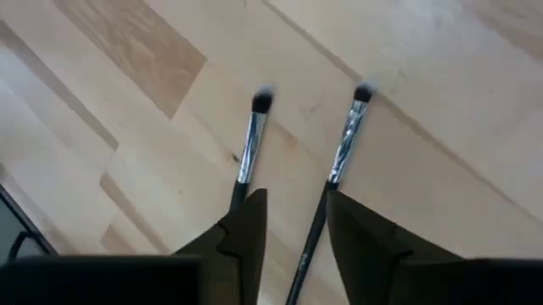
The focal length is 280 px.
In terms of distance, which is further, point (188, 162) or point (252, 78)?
point (188, 162)

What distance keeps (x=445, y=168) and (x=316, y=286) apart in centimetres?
9.3

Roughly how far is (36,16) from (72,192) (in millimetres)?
137

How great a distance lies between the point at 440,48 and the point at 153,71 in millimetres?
155

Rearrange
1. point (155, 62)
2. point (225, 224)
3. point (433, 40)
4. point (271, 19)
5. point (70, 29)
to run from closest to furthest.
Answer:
point (225, 224), point (433, 40), point (271, 19), point (155, 62), point (70, 29)

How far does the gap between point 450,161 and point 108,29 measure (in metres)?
0.214

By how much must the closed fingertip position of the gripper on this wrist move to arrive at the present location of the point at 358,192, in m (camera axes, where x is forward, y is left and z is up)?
(0.028, -0.033, -0.001)

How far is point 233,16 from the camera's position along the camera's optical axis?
0.145 metres

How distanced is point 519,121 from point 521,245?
5.2cm

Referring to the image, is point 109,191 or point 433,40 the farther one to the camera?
point 109,191

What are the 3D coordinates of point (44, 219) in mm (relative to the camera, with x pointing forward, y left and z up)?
(249, 207, -60)

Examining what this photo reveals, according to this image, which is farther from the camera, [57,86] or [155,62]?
[57,86]

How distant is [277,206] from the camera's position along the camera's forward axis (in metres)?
0.156

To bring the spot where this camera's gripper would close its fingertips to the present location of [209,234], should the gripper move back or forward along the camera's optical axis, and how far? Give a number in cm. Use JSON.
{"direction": "back", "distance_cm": 4.1}

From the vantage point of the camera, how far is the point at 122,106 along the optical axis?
18.7 cm

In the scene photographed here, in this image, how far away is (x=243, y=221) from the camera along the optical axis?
0.076 meters

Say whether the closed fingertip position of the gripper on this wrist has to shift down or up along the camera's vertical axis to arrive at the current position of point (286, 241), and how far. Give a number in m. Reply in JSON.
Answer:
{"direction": "down", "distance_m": 0.032}

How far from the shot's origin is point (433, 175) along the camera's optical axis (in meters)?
0.123

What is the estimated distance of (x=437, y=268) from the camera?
0.046m

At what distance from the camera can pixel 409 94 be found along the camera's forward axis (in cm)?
12.1

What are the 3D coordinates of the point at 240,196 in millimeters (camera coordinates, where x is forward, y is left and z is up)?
(162, 18, -25)

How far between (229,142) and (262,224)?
0.083 metres

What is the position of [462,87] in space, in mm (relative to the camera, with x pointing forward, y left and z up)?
(113, -79, 28)

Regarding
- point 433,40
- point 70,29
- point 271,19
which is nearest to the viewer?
point 433,40

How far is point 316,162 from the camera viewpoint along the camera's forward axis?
143mm

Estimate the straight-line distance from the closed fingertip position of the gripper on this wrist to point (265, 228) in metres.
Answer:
0.022

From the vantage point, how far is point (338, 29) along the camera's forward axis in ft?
0.416
